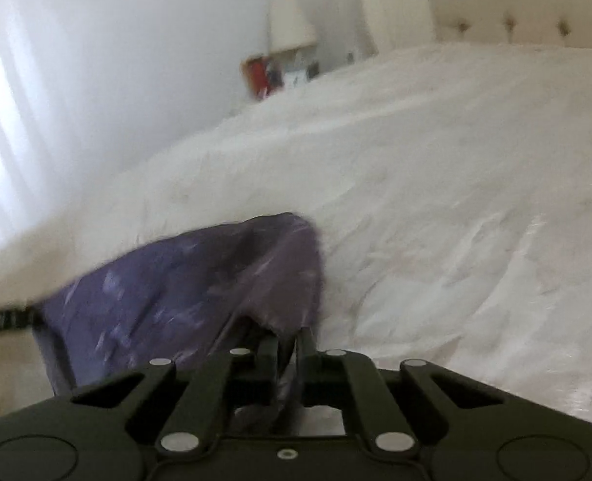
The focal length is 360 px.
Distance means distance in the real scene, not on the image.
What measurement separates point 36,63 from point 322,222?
3.937ft

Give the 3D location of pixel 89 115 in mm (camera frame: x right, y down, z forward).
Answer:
(-720, -447, 1072)

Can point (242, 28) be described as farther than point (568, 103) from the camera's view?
Yes

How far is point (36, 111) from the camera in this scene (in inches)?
36.96

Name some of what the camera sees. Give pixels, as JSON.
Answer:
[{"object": "garment", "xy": [188, 292]}]

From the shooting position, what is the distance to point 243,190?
428 mm

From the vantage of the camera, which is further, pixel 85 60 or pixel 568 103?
pixel 85 60

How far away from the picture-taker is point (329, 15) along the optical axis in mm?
1277

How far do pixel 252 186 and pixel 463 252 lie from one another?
266 mm

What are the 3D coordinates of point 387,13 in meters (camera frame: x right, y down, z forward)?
(0.307, -0.758, 1.015)

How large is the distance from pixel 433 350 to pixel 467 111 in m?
0.402

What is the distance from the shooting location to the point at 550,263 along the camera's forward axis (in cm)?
20.7

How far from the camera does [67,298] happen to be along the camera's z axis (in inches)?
8.53

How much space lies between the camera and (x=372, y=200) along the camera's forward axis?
0.336 meters

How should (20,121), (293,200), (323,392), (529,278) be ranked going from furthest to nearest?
(20,121) → (293,200) → (529,278) → (323,392)

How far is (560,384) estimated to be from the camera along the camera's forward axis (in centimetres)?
14.1

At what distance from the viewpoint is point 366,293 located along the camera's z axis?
238 mm

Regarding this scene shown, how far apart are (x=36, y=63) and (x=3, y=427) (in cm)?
132.7
